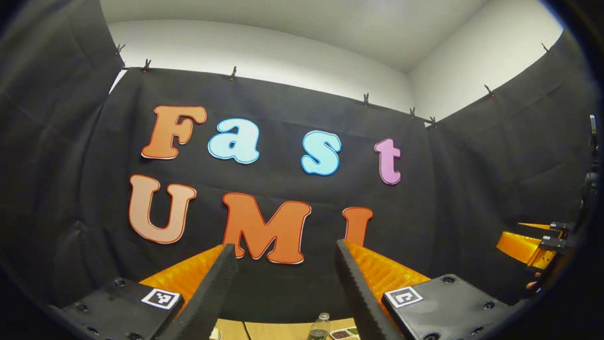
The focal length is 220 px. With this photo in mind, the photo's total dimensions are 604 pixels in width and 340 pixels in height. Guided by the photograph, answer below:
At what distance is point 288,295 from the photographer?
74.9 centimetres

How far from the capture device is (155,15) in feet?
5.968

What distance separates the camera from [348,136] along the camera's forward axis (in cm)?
106.5

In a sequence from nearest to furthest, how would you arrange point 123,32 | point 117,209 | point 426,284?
1. point 426,284
2. point 117,209
3. point 123,32

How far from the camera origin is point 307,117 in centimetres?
107.9

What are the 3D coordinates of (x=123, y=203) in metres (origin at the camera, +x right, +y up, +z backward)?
(-0.782, -0.200, -0.679)

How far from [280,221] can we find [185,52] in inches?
97.99

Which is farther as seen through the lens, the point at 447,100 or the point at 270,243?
the point at 447,100

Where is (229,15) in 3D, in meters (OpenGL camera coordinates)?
(-0.948, 2.398, -2.025)

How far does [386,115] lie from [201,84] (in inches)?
46.14

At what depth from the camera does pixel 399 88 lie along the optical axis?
2.458m

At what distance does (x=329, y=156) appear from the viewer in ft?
3.224

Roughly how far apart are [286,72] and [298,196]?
6.161ft

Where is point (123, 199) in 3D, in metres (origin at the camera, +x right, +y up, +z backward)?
(-0.785, -0.177, -0.684)

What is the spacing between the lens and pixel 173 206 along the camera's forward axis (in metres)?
0.735

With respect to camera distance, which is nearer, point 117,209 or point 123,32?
point 117,209

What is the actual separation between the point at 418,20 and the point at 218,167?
8.904 feet

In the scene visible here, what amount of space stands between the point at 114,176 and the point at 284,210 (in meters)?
0.815

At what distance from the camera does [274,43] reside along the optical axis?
2.210m

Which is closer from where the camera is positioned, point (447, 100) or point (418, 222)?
point (418, 222)

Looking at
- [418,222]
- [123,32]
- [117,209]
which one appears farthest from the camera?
[123,32]

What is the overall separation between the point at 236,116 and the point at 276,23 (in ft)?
7.345

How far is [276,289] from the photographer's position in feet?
2.454
